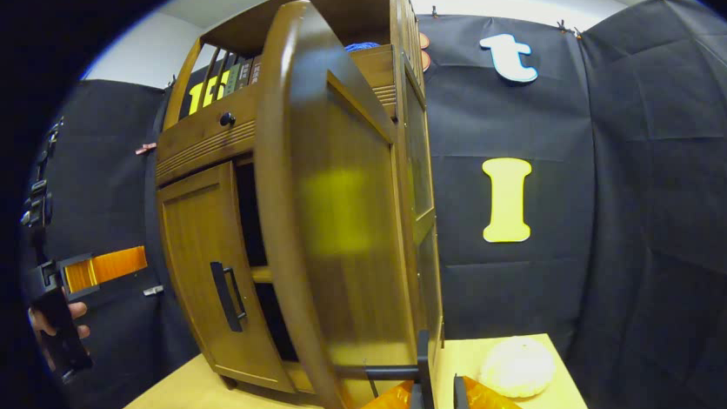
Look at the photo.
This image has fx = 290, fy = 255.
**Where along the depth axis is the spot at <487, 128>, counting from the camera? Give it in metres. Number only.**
0.872

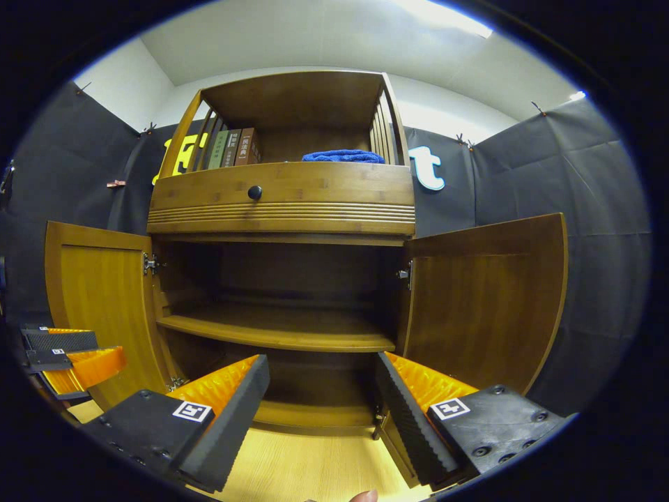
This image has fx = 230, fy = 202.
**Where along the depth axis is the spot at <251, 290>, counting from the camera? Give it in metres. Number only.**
0.778

